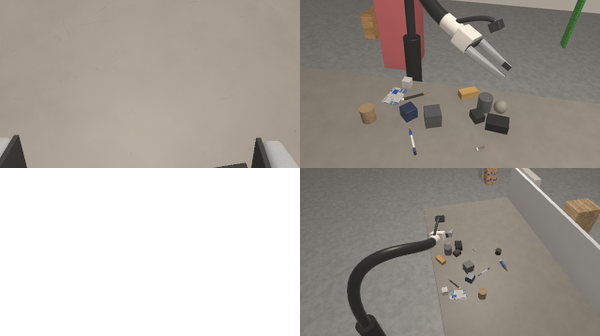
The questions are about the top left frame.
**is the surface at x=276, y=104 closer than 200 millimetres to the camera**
no

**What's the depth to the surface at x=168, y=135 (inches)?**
11.4 inches

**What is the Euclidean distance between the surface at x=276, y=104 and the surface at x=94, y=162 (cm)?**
16.6 centimetres

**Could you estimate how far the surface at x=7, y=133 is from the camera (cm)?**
27.3 centimetres

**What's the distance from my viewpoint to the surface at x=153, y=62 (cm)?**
33.0 centimetres

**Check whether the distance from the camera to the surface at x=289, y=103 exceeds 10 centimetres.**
yes

